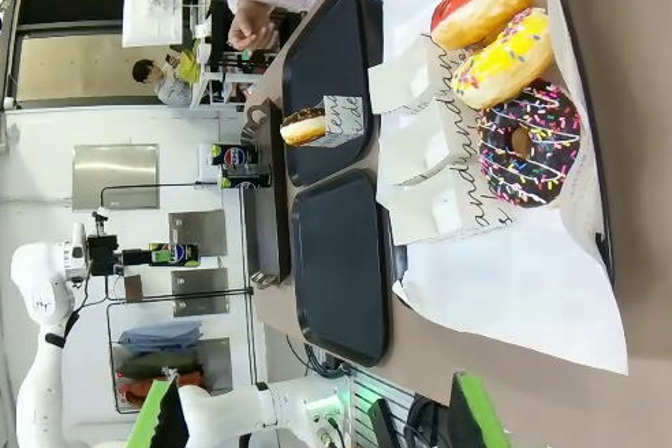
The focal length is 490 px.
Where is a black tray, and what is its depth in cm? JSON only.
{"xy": [342, 290], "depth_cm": 72.5}
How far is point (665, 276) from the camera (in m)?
0.258
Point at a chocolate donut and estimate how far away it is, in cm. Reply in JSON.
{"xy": [529, 133], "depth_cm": 30.9}
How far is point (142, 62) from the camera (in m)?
3.278
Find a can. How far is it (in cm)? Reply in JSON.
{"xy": [226, 153], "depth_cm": 110.0}
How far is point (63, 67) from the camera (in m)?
3.391
